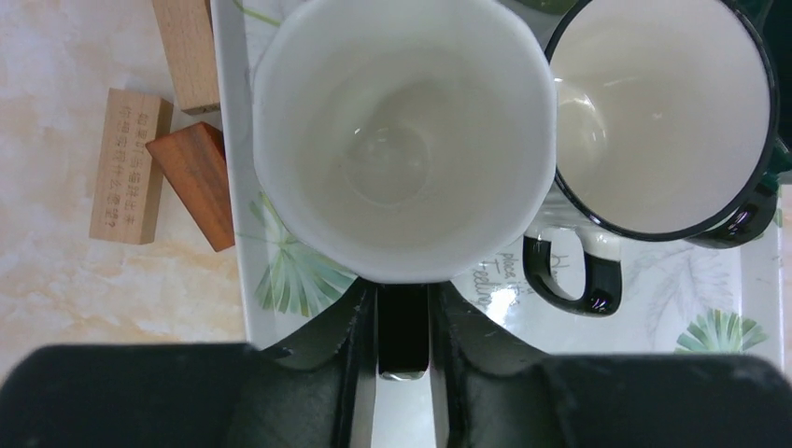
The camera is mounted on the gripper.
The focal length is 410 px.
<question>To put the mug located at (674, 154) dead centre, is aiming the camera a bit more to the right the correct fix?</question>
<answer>Yes.</answer>
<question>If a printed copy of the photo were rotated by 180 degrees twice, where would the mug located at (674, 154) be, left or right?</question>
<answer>Right.</answer>
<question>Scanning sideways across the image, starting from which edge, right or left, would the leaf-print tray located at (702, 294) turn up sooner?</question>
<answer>Right.</answer>
